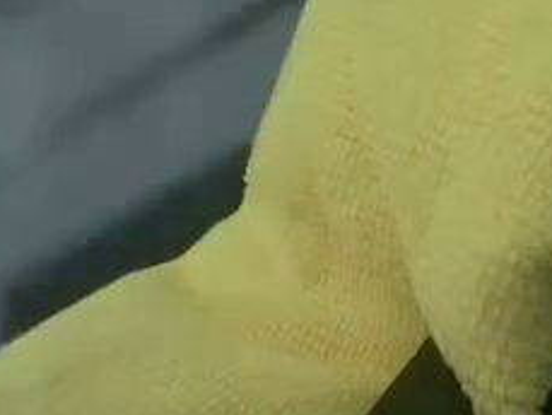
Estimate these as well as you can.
Query: What's the depth to point (61,177)?
Result: Roughly 2285 mm.
Query: Measure point (18,39) to point (512,218), straight line.
Result: Roughly 2967 mm.
Query: For this image, determine the depth of point (167,97).
Result: Roughly 2146 mm.
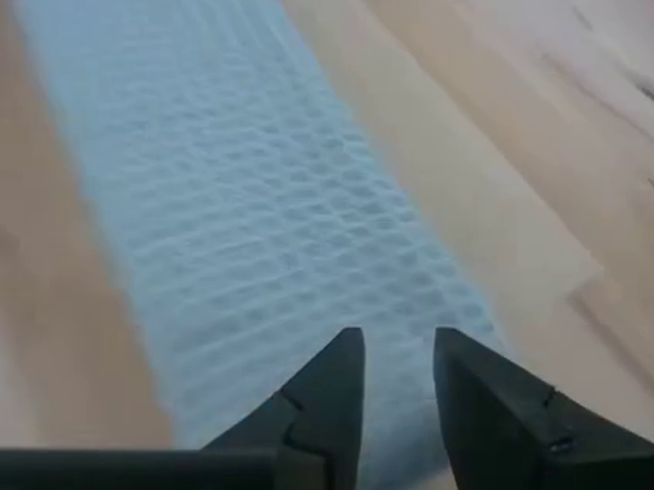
Query: What's the depth to point (24,428)?
Result: Roughly 141 mm.
Query: Measure point (24,428) to point (174,19), straight line.
Result: Roughly 160 mm.
Query: For this image, determine the depth of point (174,19).
Result: Roughly 210 mm.
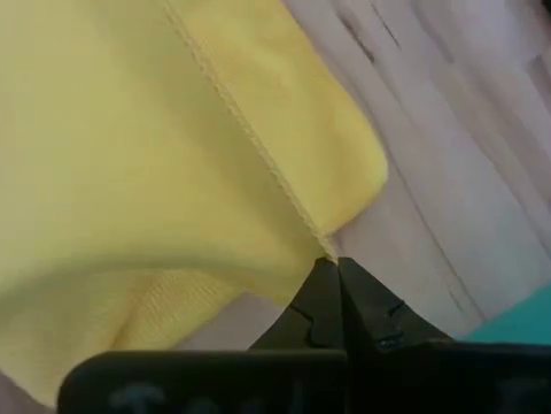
Query: What's the depth to point (434,188)?
Result: Roughly 183 mm.
Query: Measure point (441,117) to point (463,250), straight line.
Result: Roughly 70 mm.
Query: For this image, determine the depth of point (464,260).
Result: Roughly 182 mm.
